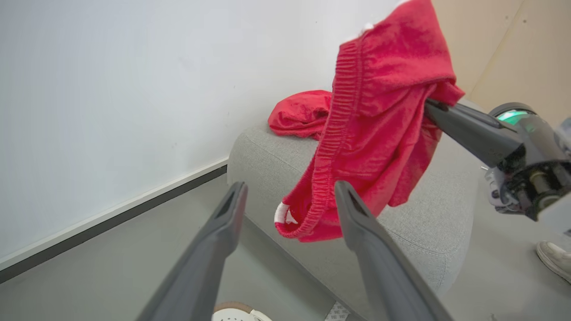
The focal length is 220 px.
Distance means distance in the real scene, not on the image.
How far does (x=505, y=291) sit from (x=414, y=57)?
89.8cm

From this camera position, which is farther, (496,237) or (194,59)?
(496,237)

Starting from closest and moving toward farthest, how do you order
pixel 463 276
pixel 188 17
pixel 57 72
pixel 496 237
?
pixel 57 72
pixel 188 17
pixel 463 276
pixel 496 237

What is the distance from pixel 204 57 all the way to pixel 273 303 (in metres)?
0.693

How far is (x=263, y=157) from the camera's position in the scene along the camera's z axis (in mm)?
504

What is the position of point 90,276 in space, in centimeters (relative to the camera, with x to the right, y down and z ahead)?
(-49.9, 27.3, 53.2)

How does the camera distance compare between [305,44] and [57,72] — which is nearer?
[57,72]

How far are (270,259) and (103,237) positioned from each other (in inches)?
19.48

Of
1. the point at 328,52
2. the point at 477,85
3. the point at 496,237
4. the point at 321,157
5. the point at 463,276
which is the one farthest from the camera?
the point at 477,85

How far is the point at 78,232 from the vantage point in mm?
568

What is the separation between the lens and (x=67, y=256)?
0.561 metres

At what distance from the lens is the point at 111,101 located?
0.497m

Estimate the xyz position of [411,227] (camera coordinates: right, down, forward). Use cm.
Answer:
(21.5, 9.8, 36.8)

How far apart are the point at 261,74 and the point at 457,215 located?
2.360 ft

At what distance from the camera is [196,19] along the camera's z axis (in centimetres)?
54.7

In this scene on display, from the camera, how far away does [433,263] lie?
34.8 cm

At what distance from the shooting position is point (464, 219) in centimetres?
39.8

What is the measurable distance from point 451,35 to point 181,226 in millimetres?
1630

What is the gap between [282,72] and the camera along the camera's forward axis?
87.2cm

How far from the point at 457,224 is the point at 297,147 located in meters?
0.339

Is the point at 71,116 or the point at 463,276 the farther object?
the point at 463,276

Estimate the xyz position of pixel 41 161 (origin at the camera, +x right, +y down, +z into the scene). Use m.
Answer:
(-0.533, -0.019, 0.449)

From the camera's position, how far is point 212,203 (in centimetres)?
77.9
